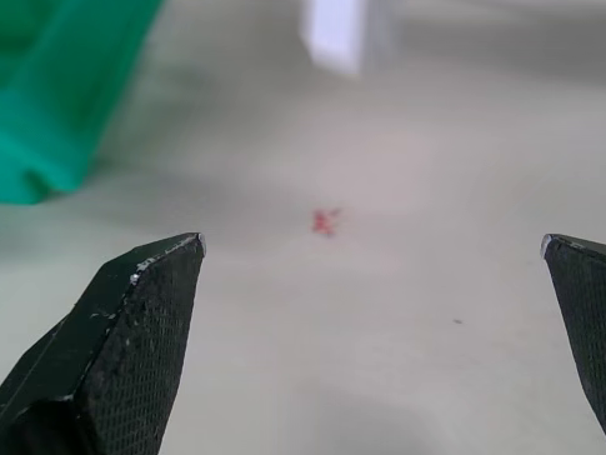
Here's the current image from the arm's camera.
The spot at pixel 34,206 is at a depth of 172 mm.
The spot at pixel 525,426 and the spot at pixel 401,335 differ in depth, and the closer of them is the spot at pixel 525,426.
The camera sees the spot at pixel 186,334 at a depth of 95 mm.
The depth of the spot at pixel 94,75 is 169 mm.
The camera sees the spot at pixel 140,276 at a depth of 74 mm.
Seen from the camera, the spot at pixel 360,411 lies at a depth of 127 mm.
